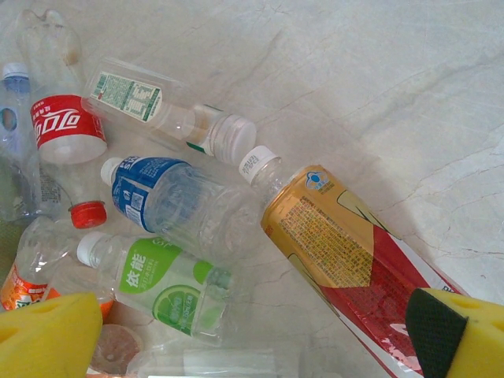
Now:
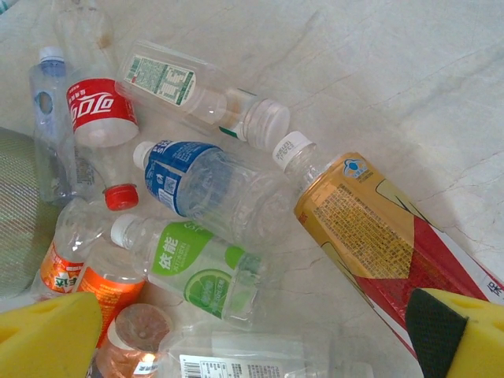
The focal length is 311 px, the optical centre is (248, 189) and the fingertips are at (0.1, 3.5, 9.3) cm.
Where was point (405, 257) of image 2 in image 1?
[366, 265]
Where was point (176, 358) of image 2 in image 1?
out of view
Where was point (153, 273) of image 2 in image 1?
[120, 292]
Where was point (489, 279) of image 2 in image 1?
[443, 283]
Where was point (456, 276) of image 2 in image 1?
[413, 281]
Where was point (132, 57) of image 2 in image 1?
[99, 73]
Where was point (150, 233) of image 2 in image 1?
[118, 250]
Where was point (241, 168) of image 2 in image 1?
[208, 183]
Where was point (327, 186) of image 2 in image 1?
[290, 198]
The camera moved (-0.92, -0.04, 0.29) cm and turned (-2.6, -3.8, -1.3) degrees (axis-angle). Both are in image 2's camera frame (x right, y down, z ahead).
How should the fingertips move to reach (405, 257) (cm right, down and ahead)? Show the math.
Match in image 1: (366, 265)
Lens distortion: small
Without the rotation = (366, 265) rotated by (2.6, 3.8, 1.3) degrees = (387, 255)
Disparity in x = 387 - 405 = -18 px
Pixels from centre = 387 - 248 = 139 px
Depth = (focal length * move right - pixels from centre * move ahead) / disparity = (311 * (-0.92) - 139 * 0.29) / (-18) = (-286.12 - 40.31) / (-18) = -326.43 / (-18) = 18.1 cm
Right of the camera: about 9.3 cm
Down from the camera: about 4.0 cm
From the fingertips = (right, down, depth) - fingertips = (9.3, 4.0, 18.1) - (0.1, 3.5, 9.3) = (9.2, 0.5, 8.8) cm
Between the fingers? no
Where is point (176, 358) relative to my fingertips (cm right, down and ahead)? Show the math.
Match in image 1: out of view, so can't triangulate
Depth by eye: about 24.3 cm
Right of the camera: about -5.7 cm
Down from the camera: about 13.4 cm
From the fingertips = (right, down, depth) - fingertips = (-5.7, 13.4, 24.3) - (0.1, 3.5, 9.3) = (-5.8, 9.9, 15.0) cm
Between the fingers? no
